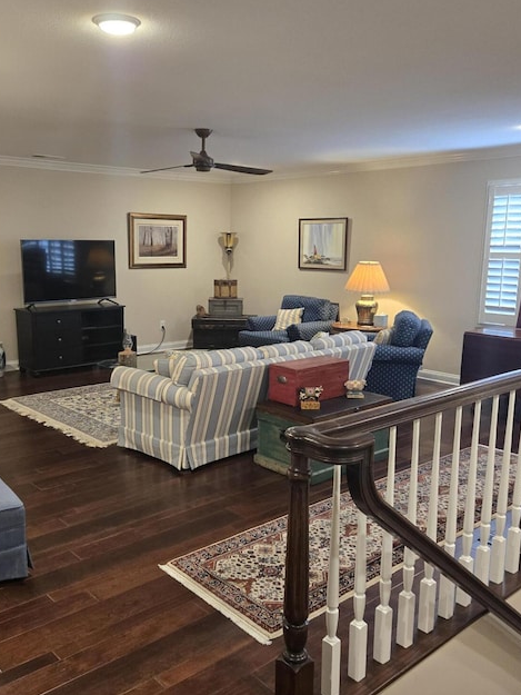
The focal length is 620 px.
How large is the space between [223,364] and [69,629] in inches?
86.2

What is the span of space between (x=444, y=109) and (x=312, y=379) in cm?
220

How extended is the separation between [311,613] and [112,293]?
246 inches

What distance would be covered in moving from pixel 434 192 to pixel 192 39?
478 cm

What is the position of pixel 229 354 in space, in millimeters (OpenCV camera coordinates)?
(-228, 50, 4471)

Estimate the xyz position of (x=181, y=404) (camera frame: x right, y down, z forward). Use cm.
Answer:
(-54, 39, 423)

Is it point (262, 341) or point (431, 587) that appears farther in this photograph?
point (262, 341)

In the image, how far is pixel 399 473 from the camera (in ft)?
14.6

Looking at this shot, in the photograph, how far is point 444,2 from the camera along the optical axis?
2.60 metres

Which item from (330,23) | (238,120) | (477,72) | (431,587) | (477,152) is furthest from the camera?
(477,152)

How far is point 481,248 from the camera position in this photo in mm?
6856

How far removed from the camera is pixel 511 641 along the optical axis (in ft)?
8.73

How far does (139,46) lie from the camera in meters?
3.12

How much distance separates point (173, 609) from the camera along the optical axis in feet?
8.88

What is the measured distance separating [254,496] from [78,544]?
119 cm

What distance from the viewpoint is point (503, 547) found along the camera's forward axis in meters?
2.63

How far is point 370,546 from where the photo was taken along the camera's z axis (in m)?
3.35

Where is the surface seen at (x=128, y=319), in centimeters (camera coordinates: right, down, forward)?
(-187, -39, 869)

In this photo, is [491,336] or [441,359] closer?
[491,336]

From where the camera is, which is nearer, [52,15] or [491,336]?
[52,15]

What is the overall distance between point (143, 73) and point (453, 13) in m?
1.77

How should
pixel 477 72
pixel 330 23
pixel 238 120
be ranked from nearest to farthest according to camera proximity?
1. pixel 330 23
2. pixel 477 72
3. pixel 238 120

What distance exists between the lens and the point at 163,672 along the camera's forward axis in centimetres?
229
